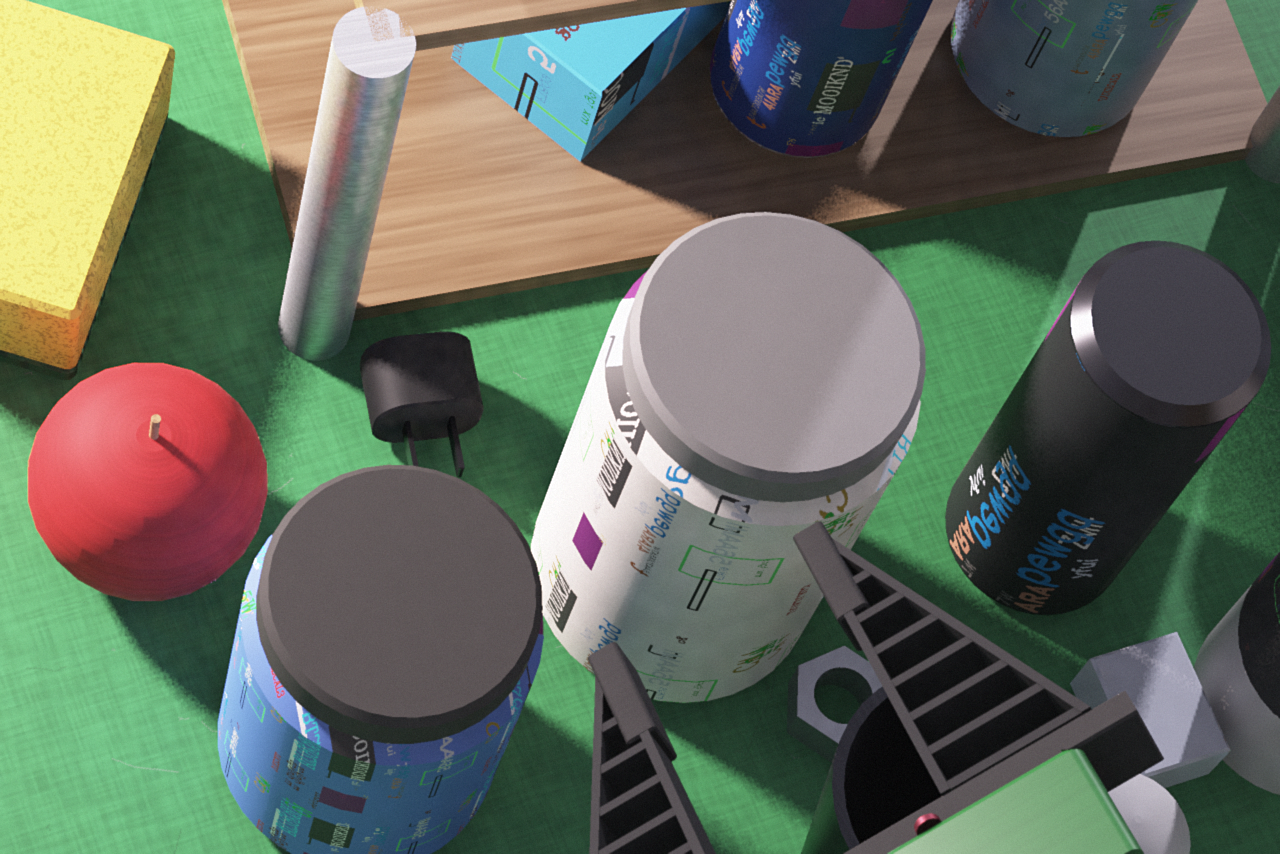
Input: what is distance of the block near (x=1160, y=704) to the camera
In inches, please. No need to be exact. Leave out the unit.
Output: 38
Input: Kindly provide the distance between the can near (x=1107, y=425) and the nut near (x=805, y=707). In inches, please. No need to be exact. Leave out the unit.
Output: 5
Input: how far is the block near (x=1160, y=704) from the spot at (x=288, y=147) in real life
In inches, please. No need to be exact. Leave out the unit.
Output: 12
